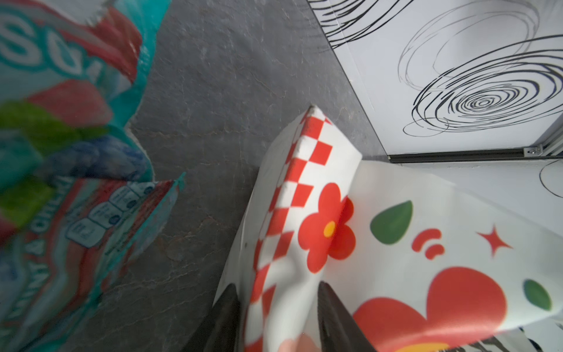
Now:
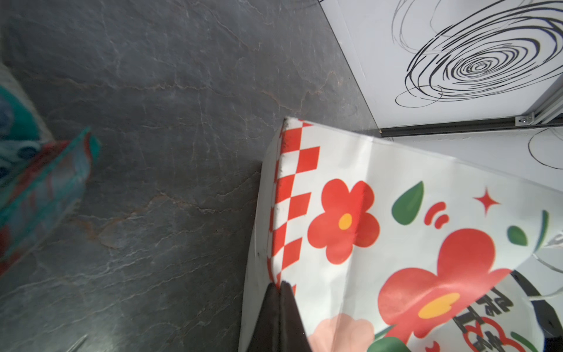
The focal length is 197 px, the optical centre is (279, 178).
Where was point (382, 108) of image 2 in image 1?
[390, 137]
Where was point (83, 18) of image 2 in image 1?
[171, 90]
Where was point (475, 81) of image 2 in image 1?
[479, 115]
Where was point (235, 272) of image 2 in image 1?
hidden
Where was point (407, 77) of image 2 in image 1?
[414, 110]
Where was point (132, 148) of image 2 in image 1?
[192, 181]
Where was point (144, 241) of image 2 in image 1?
[195, 256]
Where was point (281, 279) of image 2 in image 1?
moved
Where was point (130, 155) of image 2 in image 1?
[191, 186]
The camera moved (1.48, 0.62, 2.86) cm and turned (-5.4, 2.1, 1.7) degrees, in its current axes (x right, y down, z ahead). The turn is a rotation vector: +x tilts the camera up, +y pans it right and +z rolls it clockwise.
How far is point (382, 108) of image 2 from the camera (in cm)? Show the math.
Match in image 1: (390, 137)
Lens distortion: small
Without the rotation = (390, 137) rotated by (5.4, -2.1, -1.7) degrees = (382, 115)
Parallax in y = 115 - 108 = 7 px, too small to triangulate
Estimated depth: about 65.7 cm
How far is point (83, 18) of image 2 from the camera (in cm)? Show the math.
Match in image 1: (171, 90)
Lens distortion: small, but non-square pixels can throw off triangulation
Estimated depth: about 9.3 cm
